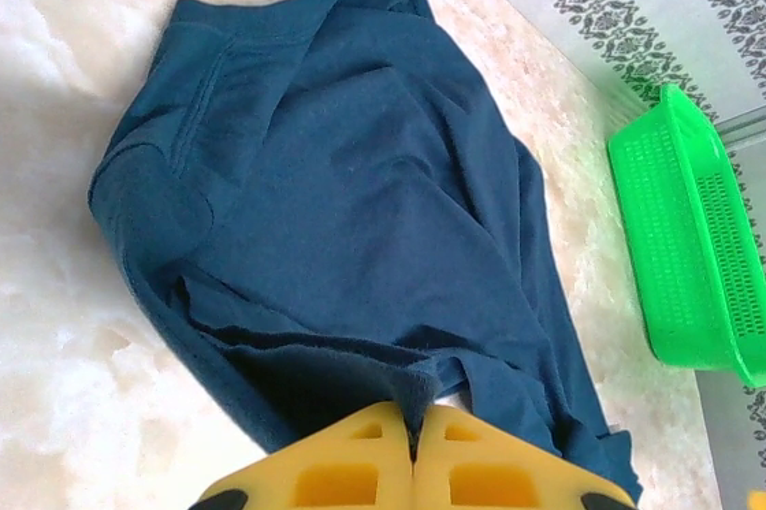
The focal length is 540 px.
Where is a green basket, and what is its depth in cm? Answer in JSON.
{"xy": [702, 287], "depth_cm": 58.0}
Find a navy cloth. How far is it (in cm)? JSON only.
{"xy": [319, 209], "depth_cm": 30.7}
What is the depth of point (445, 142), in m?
0.38
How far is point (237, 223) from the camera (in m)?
0.27
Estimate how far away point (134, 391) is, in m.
0.22
